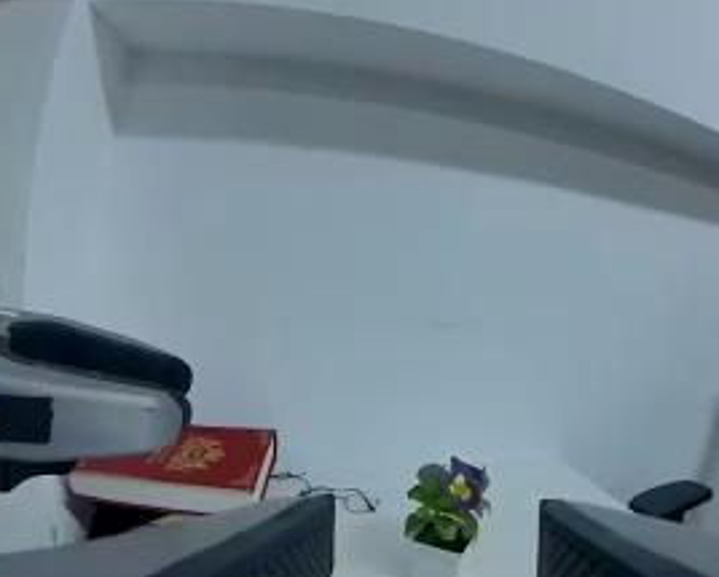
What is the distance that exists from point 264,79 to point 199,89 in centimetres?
10.8

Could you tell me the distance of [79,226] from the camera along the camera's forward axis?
1.829 feet

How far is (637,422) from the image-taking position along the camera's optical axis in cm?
74.4

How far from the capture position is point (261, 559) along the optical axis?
3.26 inches

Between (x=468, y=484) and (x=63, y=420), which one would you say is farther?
(x=468, y=484)

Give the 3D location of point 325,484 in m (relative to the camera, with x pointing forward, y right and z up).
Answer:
(0.657, -0.065, -0.334)

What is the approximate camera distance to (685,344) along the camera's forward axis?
75.1 centimetres

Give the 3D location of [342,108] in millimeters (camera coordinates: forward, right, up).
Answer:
(661, -35, 302)

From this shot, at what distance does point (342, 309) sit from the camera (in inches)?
26.65

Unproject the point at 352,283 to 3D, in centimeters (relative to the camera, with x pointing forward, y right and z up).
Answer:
(67.6, -1.2, 0.9)

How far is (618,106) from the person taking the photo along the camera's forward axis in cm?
60.4

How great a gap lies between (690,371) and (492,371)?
545 mm

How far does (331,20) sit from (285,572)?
2.009 ft

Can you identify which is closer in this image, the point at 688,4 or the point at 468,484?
the point at 468,484

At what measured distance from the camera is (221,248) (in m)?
0.655

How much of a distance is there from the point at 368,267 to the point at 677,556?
630mm

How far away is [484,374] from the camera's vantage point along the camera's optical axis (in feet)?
2.312

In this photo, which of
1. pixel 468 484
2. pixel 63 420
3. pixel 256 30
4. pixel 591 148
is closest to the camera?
pixel 63 420

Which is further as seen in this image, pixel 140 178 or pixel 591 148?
pixel 591 148

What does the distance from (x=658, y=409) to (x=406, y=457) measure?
604 mm

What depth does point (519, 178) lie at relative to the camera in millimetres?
695

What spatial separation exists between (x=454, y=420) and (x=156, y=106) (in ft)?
2.456

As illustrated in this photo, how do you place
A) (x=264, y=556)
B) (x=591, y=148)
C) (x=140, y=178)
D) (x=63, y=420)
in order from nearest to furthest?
(x=264, y=556)
(x=63, y=420)
(x=140, y=178)
(x=591, y=148)
